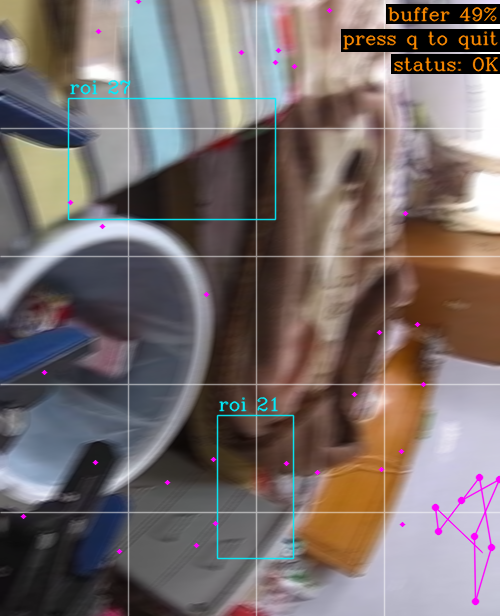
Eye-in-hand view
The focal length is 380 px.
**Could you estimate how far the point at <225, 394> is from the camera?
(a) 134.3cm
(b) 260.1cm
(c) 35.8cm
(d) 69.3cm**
(d) 69.3cm

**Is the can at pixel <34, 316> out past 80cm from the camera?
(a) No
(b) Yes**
(a) No

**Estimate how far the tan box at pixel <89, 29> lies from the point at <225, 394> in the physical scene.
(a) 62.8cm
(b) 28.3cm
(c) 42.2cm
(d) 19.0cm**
(a) 62.8cm

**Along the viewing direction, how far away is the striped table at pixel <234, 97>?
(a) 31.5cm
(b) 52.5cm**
(a) 31.5cm

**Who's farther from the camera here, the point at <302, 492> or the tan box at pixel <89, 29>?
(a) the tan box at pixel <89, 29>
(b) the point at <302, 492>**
(b) the point at <302, 492>

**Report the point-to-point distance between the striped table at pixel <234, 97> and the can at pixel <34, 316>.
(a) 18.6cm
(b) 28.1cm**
(b) 28.1cm

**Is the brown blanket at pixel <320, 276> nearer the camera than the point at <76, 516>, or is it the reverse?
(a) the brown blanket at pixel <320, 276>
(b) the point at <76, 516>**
(b) the point at <76, 516>

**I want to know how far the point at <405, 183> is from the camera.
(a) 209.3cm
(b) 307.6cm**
(a) 209.3cm

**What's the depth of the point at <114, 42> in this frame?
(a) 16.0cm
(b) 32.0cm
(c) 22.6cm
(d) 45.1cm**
(a) 16.0cm

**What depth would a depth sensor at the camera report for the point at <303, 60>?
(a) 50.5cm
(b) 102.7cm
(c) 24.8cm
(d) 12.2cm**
(a) 50.5cm

